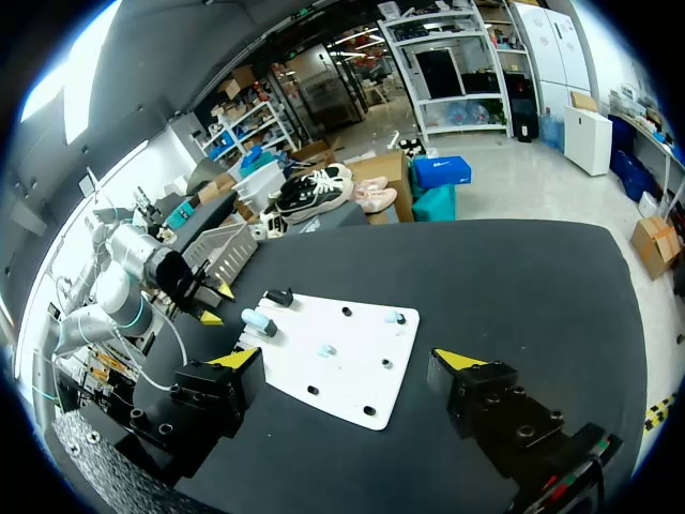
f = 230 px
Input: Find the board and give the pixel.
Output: (x=353, y=327)
